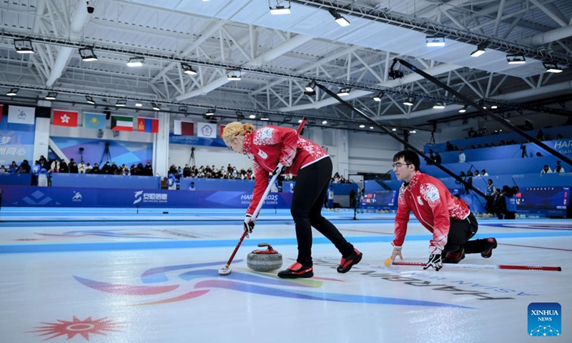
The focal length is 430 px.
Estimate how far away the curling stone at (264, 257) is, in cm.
313.9
